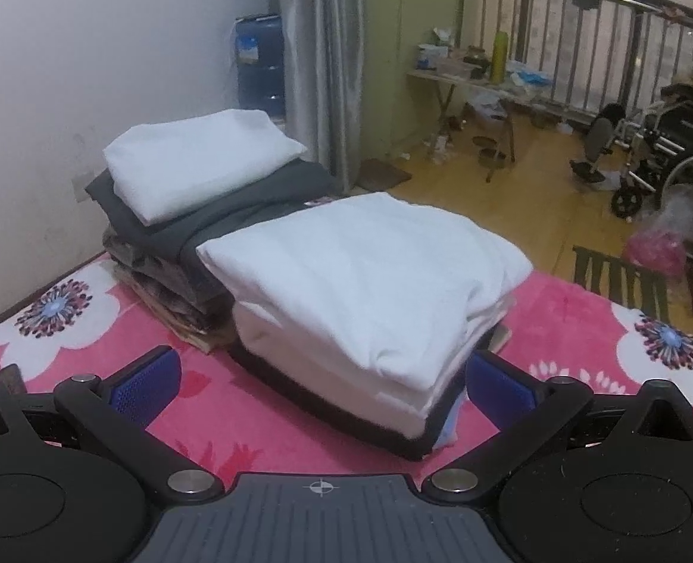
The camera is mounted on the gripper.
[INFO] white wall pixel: (24, 35)
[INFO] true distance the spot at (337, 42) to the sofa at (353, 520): no sofa in view
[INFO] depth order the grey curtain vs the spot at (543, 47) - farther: the spot at (543, 47)
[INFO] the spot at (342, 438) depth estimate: 449 mm
